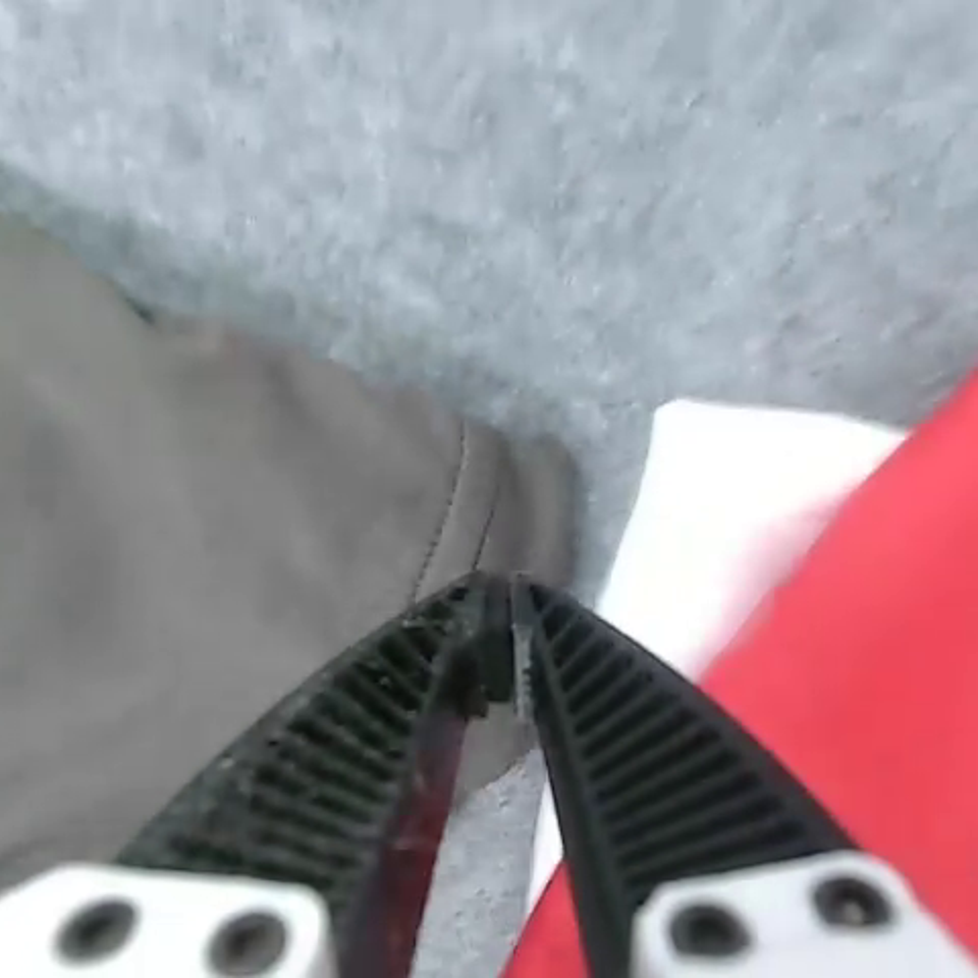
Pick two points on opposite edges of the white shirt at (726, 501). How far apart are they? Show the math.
True span ≈ 3.4 cm
Endpoints: (652, 437), (795, 561)
Apparent span = √((795 - 652)² + (561 - 437)²) = 189 px
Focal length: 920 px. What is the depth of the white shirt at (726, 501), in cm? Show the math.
Depth = focal length × true span / apparent span = 920 × 3.4 / 189 = 16.6 cm
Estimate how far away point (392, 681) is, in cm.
10.8
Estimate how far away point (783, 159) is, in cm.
15.4
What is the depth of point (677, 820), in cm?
8.8
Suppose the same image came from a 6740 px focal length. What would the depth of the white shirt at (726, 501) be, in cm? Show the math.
Depth = focal length × true span / apparent span = 6740 × 3.4 / 189 = 121.2 cm
